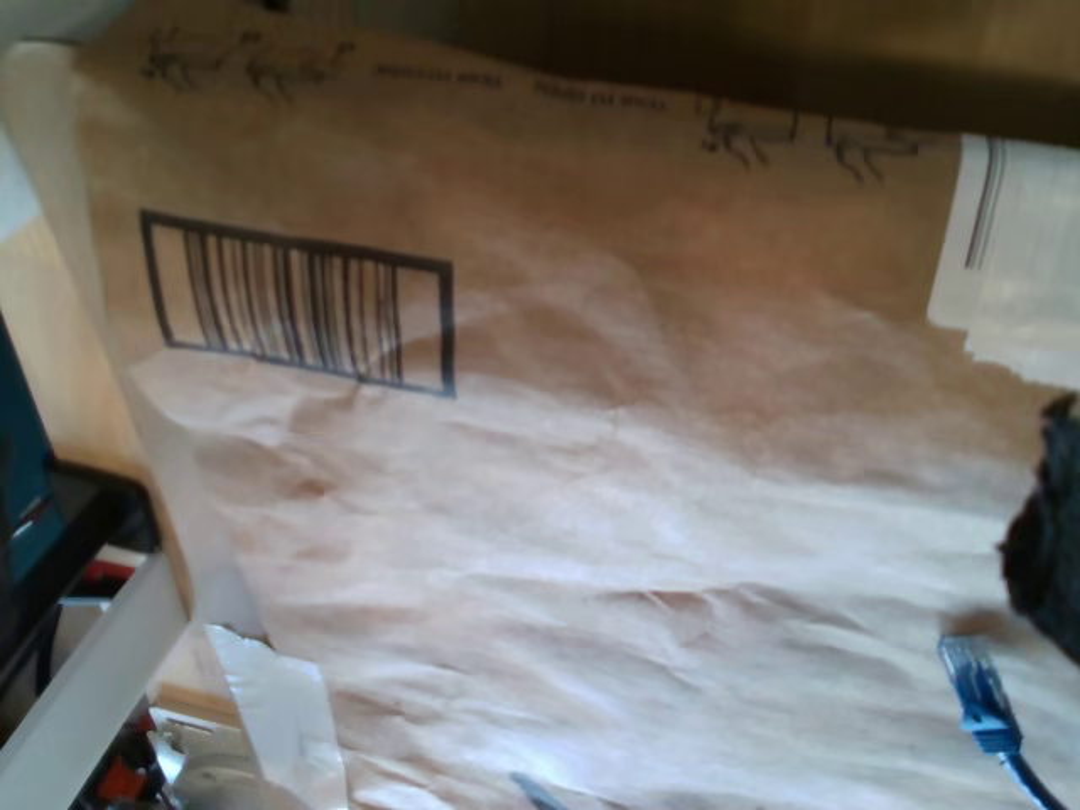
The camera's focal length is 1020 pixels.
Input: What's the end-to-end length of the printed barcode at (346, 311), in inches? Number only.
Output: 2.9
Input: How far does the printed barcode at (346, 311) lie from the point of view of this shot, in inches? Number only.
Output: 9.2
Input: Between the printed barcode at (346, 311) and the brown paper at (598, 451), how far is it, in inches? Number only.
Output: 2.7
